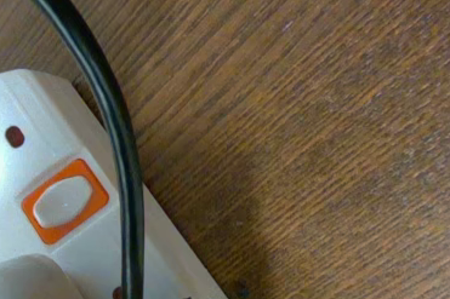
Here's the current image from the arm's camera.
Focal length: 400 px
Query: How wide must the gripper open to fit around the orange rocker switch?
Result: Around 1.5 cm.
